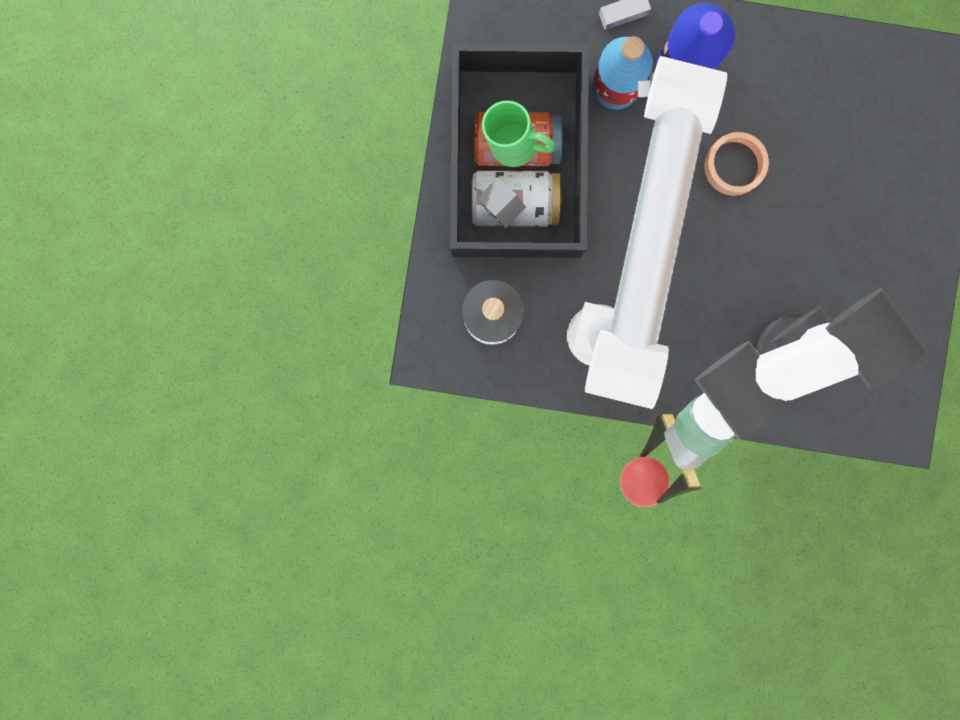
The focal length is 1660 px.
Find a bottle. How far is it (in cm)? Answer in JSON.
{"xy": [700, 36], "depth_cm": 231.7}
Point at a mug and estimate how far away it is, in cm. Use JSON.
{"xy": [512, 134], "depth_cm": 250.5}
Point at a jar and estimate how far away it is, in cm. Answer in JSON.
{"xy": [530, 192], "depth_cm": 251.0}
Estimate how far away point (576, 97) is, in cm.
257.1
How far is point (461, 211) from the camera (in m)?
2.594
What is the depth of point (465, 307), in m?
2.355
